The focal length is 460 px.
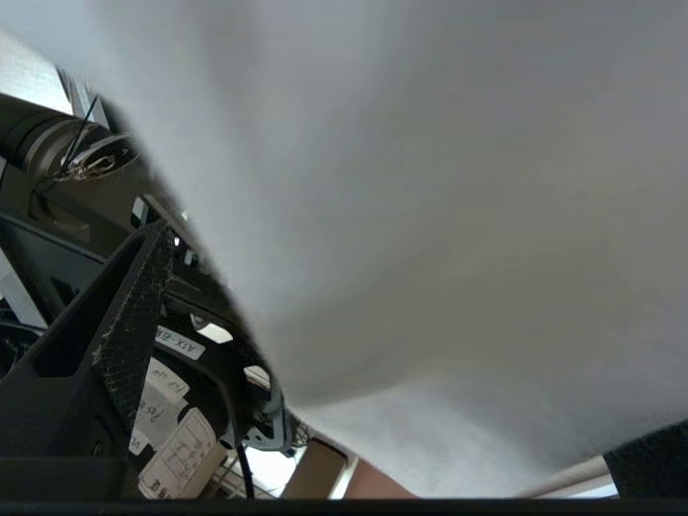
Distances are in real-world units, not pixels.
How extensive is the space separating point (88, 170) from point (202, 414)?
218mm

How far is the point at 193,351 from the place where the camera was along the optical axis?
10.24 inches

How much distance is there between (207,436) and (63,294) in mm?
160

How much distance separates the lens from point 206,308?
10.19 inches

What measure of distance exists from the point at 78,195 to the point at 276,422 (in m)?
0.22

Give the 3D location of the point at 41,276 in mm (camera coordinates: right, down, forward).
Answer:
(-222, 14, 324)

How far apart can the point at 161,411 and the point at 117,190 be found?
0.19 metres

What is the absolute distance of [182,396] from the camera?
0.836 ft

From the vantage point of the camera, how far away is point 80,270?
29.4 cm

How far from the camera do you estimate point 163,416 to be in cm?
24.6

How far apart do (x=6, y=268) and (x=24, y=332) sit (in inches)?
5.45

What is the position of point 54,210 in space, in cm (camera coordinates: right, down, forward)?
(-20.4, -3.4, 31.3)

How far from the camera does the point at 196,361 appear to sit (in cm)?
25.7

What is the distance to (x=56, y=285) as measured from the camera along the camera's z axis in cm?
32.1

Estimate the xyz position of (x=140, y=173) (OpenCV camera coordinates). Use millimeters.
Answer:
(-167, -69, 369)

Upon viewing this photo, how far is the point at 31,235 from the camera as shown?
29.7 cm

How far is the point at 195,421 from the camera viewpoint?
0.837 ft
